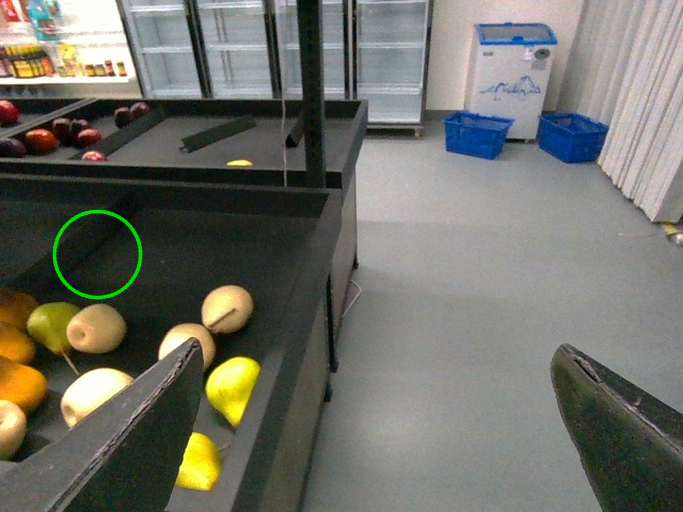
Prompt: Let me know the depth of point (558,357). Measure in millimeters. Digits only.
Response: 98

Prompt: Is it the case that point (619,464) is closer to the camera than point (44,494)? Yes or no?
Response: no

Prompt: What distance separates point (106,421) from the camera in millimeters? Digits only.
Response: 71

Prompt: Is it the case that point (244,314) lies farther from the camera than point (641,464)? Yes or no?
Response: yes

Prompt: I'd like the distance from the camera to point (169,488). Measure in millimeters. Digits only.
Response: 86

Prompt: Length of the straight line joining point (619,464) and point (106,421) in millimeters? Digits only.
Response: 93

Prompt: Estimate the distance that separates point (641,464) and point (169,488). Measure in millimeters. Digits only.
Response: 89

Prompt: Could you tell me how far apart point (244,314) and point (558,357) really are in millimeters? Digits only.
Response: 648

